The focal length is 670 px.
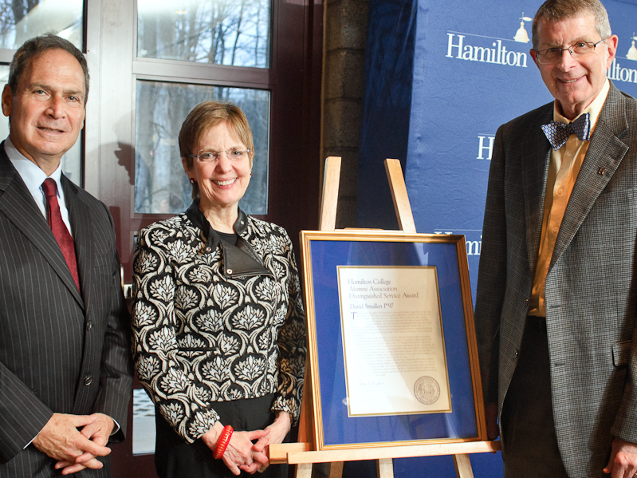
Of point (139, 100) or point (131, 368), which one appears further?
point (139, 100)

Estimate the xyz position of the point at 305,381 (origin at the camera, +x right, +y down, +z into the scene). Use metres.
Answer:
(-0.03, 0.35, 1.65)

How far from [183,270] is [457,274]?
0.73 metres

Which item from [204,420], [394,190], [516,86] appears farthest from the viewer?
[516,86]

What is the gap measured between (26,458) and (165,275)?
49 cm

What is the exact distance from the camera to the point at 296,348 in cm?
175

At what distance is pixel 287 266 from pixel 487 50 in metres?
1.26

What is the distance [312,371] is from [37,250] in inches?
26.8

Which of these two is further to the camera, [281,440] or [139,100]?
[139,100]

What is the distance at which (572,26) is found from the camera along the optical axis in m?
1.47

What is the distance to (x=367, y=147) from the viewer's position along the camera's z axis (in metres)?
2.53

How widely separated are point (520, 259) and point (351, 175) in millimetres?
1185

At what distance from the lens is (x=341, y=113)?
8.75 ft

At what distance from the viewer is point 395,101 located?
2.40 metres

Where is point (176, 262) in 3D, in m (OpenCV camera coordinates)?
(-0.34, 0.06, 1.59)

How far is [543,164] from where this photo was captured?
1.60 m

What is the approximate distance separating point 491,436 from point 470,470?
11 cm

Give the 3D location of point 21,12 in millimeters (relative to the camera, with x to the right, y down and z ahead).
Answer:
(-1048, -799, 2429)

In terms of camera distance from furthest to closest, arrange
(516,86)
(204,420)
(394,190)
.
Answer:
(516,86) > (394,190) > (204,420)

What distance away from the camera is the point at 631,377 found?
1.42 m

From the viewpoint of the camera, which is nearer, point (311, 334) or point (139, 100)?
point (311, 334)

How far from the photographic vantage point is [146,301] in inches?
62.0

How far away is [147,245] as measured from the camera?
160cm
